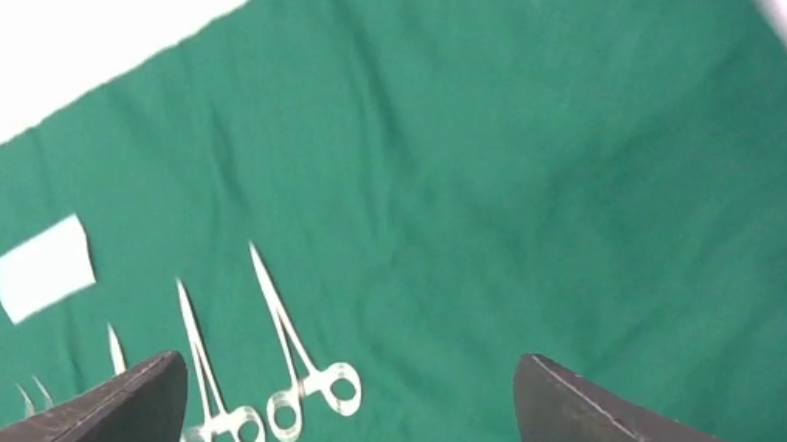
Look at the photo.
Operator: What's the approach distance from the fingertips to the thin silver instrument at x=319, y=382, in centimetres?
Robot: 14.1 centimetres
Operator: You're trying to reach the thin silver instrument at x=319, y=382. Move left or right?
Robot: left
